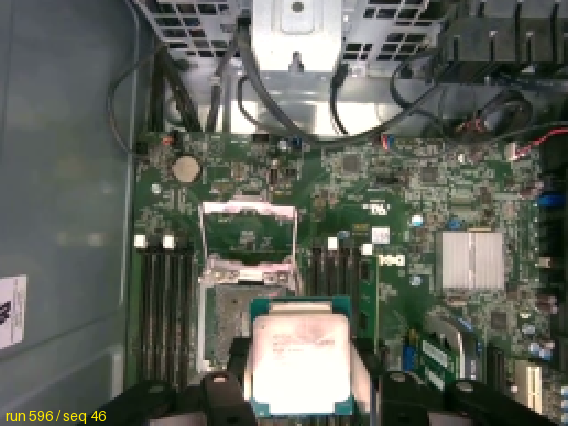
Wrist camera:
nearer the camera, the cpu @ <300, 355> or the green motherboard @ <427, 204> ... the cpu
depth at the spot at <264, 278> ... 25.4cm
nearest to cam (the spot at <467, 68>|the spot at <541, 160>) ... the spot at <467, 68>
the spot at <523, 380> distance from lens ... 24.3cm
